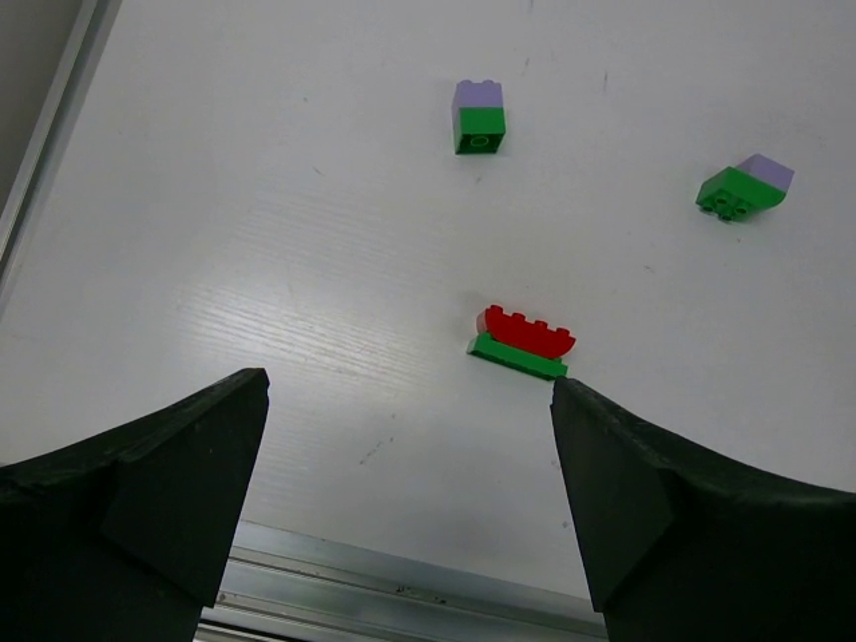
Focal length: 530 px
> Looking at this photo, what's the depth of the green brick seen at [486, 347]?
34.0cm
> Operator question: is the green brick seen at [486, 347] on the right of the gripper? (yes/no)
yes
